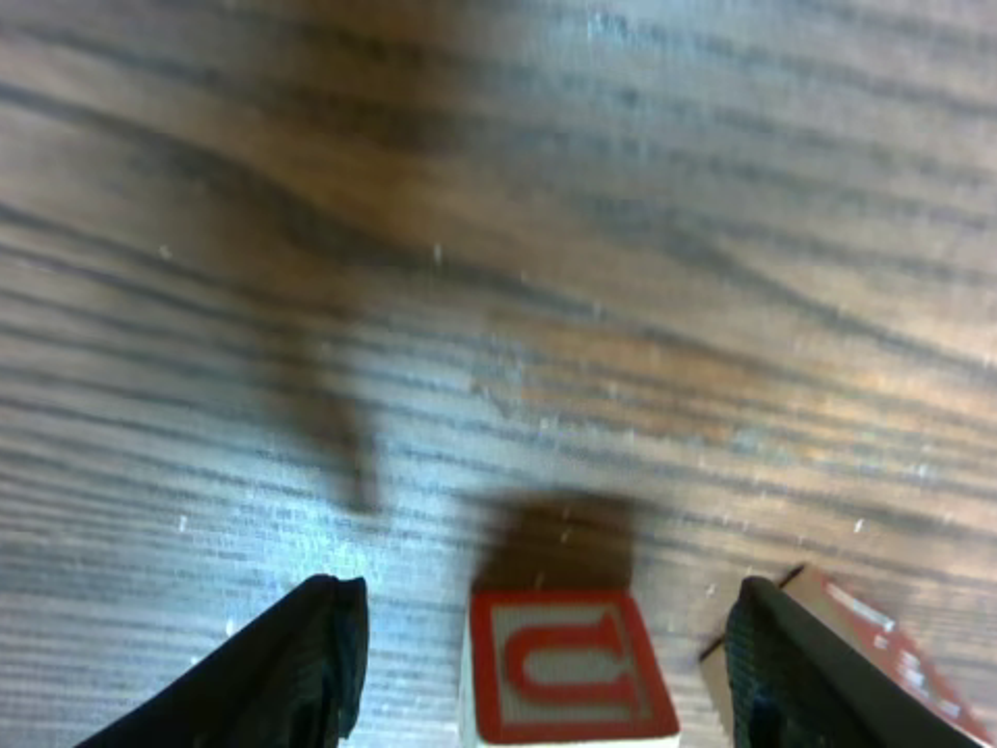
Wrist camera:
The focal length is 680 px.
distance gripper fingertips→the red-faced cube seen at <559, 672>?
1.6 cm in a straight line.
